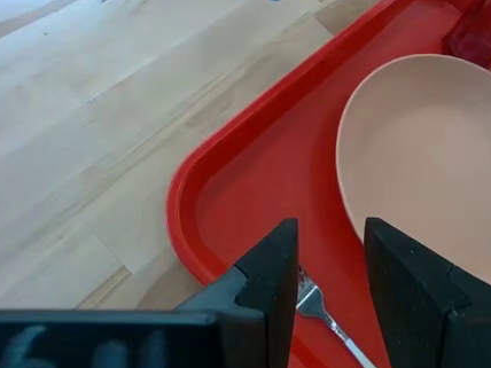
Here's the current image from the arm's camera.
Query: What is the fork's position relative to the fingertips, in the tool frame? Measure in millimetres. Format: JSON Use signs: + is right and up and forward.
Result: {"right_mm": -3, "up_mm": -146, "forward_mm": 147}
